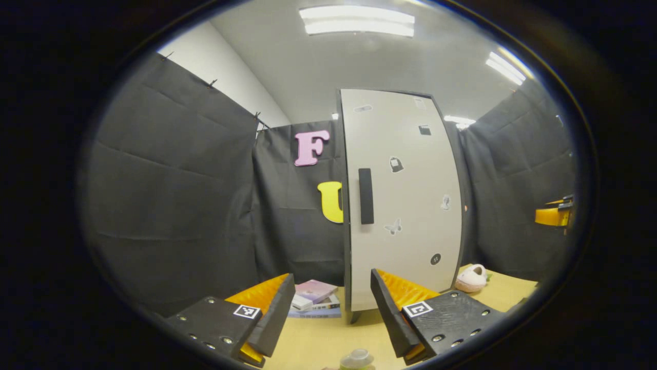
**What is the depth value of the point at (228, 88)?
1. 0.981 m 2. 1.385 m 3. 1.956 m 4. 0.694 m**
2

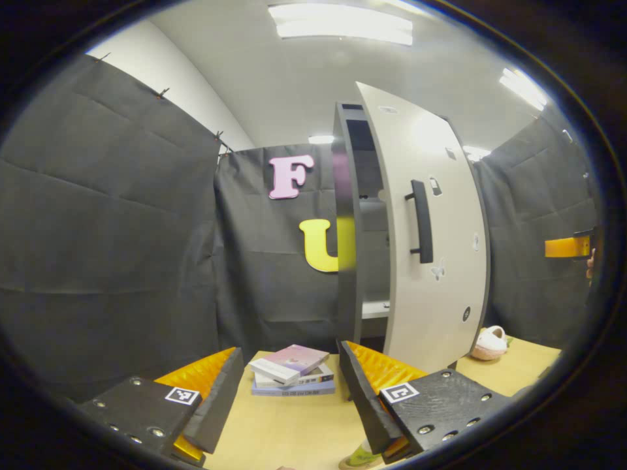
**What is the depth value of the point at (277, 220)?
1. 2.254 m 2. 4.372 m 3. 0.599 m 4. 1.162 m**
4

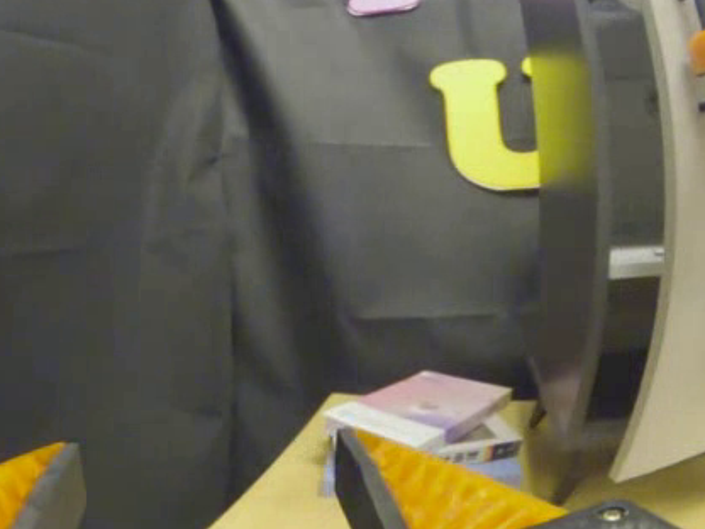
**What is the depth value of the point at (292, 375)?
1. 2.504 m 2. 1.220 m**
2

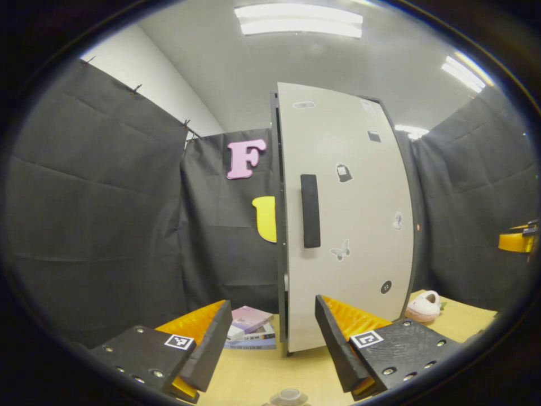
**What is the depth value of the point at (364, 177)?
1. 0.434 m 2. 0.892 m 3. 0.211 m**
1

